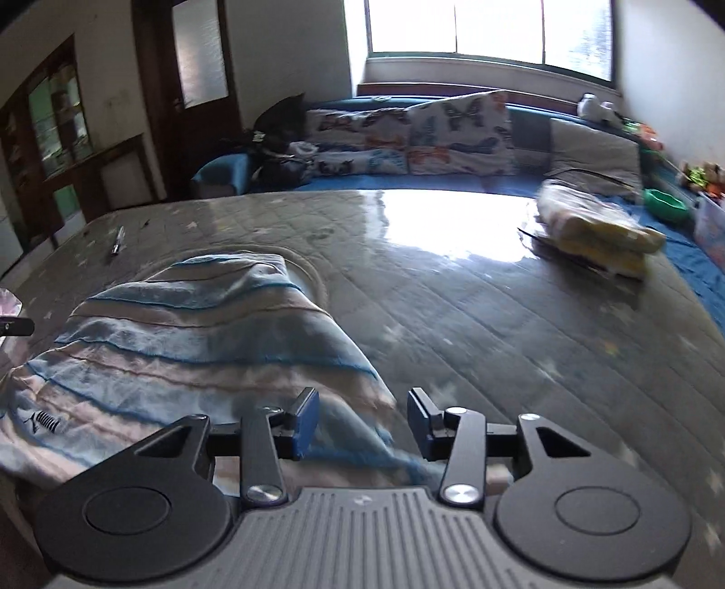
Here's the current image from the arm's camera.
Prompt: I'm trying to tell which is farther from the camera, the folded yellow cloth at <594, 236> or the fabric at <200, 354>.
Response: the folded yellow cloth

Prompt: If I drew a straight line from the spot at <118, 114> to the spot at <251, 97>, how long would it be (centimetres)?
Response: about 132 cm

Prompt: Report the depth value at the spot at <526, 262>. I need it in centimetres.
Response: about 34 cm

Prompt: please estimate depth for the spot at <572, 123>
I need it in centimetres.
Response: about 138 cm

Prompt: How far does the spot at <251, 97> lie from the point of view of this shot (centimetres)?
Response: about 178 cm

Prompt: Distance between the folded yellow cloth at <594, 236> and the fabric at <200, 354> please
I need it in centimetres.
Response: about 42 cm

